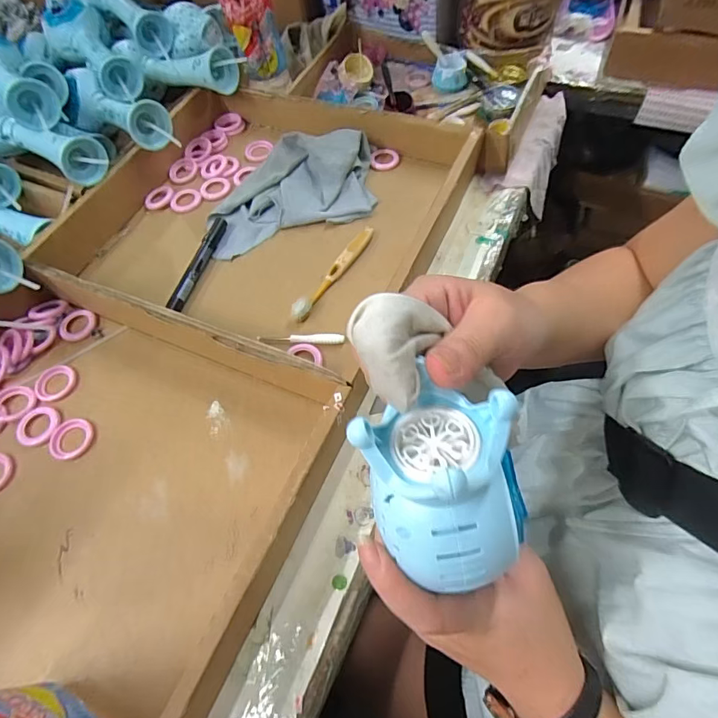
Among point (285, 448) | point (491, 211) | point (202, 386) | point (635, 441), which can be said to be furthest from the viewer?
point (491, 211)

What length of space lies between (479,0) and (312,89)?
232mm

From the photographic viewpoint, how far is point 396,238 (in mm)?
487

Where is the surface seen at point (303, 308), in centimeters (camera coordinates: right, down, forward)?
(-5.3, -4.9, 43.7)

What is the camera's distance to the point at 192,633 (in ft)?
1.029

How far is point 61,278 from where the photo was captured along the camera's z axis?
43.6cm

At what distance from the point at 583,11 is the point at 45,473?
2.900ft

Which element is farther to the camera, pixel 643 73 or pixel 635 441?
pixel 643 73

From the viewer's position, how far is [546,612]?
0.221 m

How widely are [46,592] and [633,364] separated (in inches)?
17.05

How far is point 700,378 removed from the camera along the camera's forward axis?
0.729ft

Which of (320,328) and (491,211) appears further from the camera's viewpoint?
(491,211)

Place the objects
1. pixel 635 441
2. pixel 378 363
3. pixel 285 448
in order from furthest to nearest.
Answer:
pixel 285 448 > pixel 635 441 > pixel 378 363

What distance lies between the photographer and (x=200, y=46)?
0.597 m

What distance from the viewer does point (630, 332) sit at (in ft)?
0.876

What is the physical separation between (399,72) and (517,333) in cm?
61.8

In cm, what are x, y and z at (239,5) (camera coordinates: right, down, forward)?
(-13.7, -40.6, 52.1)

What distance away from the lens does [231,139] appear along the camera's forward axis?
602 millimetres

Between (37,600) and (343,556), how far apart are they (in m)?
0.231

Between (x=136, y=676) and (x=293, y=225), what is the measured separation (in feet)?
1.377

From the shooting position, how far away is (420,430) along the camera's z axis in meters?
0.192

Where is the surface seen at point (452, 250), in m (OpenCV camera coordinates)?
(0.100, -0.115, 0.481)
